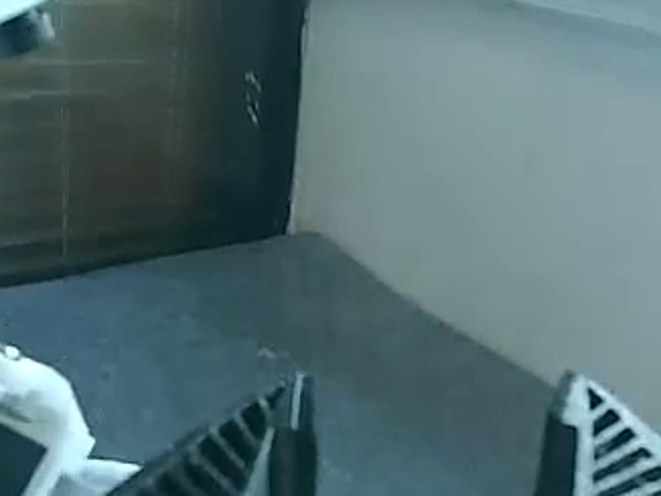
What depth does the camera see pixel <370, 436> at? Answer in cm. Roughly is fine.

~52 cm

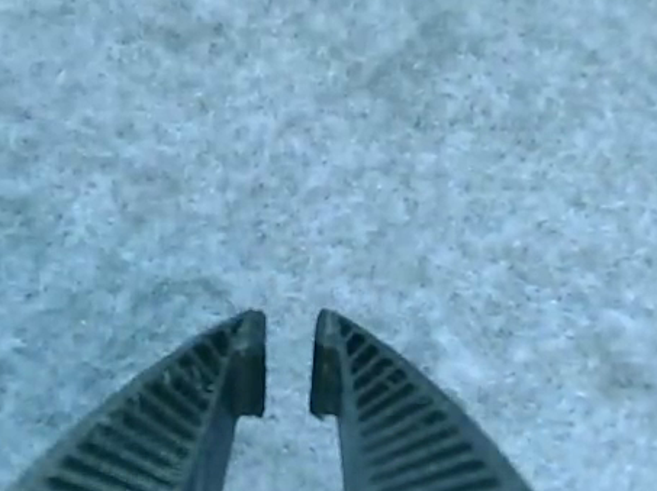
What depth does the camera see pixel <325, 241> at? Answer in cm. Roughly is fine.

~15 cm

